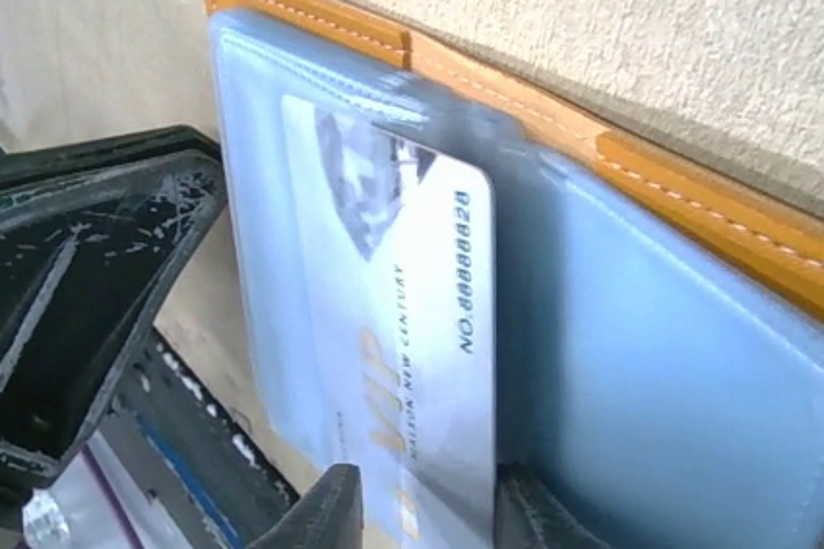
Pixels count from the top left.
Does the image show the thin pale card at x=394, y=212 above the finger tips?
yes
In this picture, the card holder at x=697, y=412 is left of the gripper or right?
right
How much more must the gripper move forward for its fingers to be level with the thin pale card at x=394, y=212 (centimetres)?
2.1
